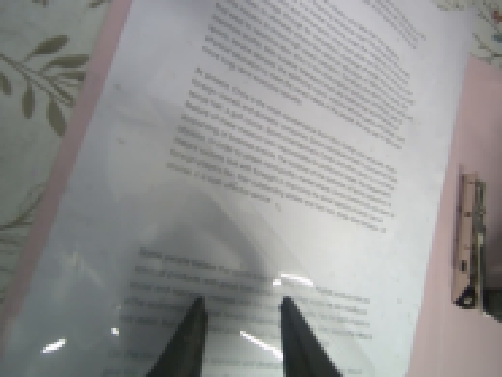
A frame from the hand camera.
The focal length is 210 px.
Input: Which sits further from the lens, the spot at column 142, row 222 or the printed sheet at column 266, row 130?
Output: the printed sheet at column 266, row 130
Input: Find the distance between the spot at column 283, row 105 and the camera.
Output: roughly 12 centimetres
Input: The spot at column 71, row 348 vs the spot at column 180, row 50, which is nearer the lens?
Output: the spot at column 71, row 348
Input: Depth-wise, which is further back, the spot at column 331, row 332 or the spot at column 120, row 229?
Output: the spot at column 331, row 332
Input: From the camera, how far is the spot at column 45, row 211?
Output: roughly 8 centimetres
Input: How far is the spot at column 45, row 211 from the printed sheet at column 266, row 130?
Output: roughly 10 centimetres
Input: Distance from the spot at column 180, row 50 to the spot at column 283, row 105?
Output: roughly 6 centimetres
